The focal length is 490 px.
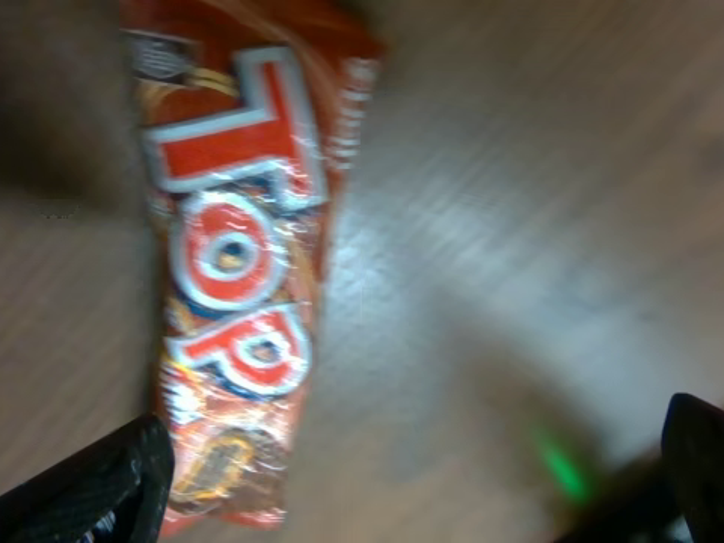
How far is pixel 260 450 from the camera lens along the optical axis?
0.497 ft

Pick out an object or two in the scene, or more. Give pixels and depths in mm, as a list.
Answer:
- bar [230, 302]: 120 mm

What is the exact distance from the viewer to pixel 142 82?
102mm

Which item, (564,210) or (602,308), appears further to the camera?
(602,308)

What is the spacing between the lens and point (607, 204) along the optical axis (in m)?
0.158

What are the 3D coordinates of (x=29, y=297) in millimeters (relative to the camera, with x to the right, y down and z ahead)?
(-81, 6, 127)

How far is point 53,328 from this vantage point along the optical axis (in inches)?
5.23

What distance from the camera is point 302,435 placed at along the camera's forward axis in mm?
180

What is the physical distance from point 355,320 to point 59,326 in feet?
0.263

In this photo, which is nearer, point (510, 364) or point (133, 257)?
point (133, 257)

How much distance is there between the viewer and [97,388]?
147 mm

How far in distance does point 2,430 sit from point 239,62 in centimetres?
12.5

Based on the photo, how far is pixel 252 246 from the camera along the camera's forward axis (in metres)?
0.114

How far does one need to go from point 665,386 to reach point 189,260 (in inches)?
9.19

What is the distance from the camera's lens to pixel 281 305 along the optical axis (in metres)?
0.124

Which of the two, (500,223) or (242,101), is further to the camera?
(500,223)

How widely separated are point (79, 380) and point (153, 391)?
1.9 centimetres

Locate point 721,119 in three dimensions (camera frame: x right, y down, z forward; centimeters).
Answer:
(11.9, -5.0, 15.1)
